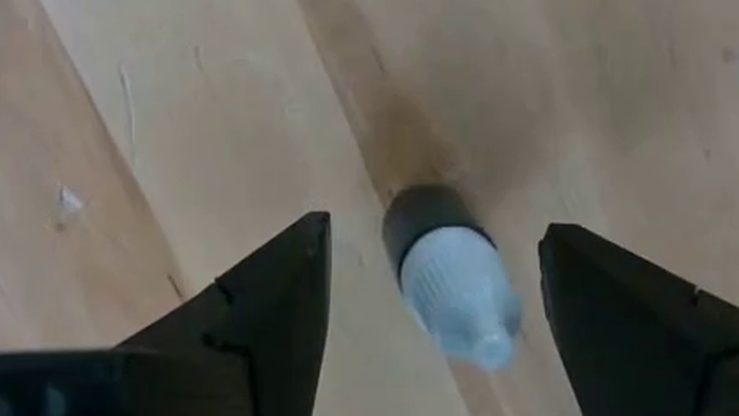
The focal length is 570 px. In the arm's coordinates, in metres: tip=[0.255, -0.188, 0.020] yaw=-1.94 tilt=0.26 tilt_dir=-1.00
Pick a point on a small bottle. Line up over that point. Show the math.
Small bottle: at (451, 280)
Going straight down, the gripper lands at: (443, 241)
Gap right in the image ≈ -0.005 m
Gap up in the image ≈ 0.002 m
Image right, in the arm's axes = (cos(yaw), sin(yaw)) = (cos(-1.94), sin(-1.94)) = (-0.361, -0.933)
Image up, in the arm's axes = (-sin(yaw), cos(yaw)) = (0.933, -0.361)
Move = gap right × image right + gap up × image up = -0.005 × (-0.361, -0.933) + 0.002 × (0.933, -0.361) = (0.004, 0.004) m
New position = tip + move = (0.255, -0.188) + (0.004, 0.004) = (0.259, -0.184) m
Length of the move = √(0.004² + 0.004²) = 0.006 m
Already lined up (within 0.02 m)? 0.006 < 0.02, so yes
